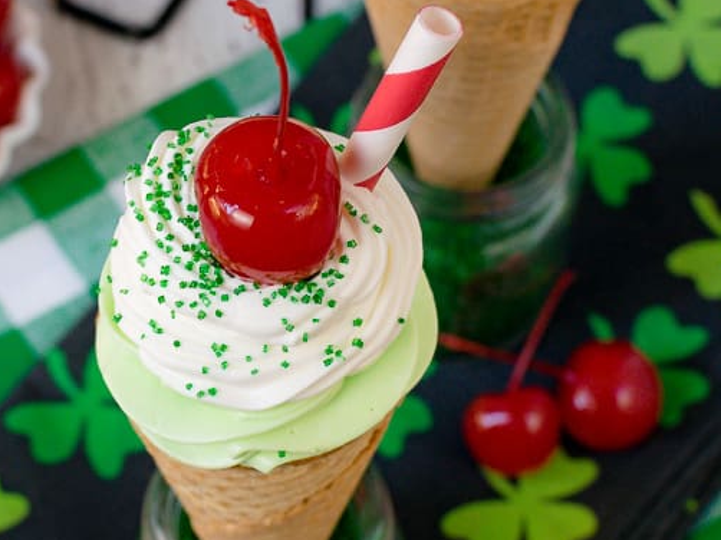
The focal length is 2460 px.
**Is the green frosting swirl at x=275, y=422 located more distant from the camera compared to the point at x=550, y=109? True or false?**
false

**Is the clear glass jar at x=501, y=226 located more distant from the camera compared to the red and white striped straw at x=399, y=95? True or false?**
true

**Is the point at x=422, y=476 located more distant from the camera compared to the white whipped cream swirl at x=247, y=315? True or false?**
true

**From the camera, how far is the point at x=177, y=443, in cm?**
The depth is 40.2cm.

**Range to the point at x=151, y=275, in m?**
The camera is 0.404m from the point at x=151, y=275.

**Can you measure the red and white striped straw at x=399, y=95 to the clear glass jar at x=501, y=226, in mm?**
Straight line: 128mm.

